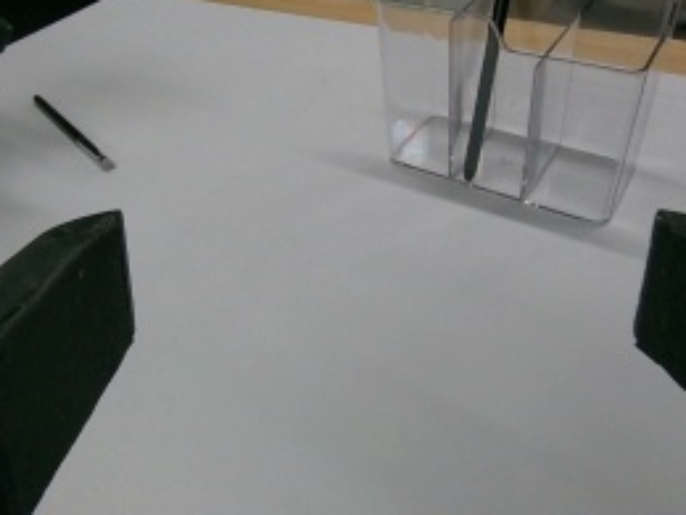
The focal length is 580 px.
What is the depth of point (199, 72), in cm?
47.8
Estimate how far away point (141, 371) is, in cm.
25.3
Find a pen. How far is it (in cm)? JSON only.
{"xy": [46, 109], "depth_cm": 45.0}
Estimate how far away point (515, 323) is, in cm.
24.6
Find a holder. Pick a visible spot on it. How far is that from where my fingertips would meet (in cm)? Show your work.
Where the fingertips would meet: pixel (376, 230), depth ≈ 11.2 cm
Holder: pixel (589, 19), depth ≈ 28.4 cm
Forward = object depth - fingertip depth = 28.4 - 11.2 = 17.2 cm
Right of the fingertips ≈ 12.0 cm
Down from the fingertips ≈ -9.5 cm
Total distance = √(forward² + right² + down²) = √(17.2² + 12.0² + (-9.5)²) = 23.0 cm
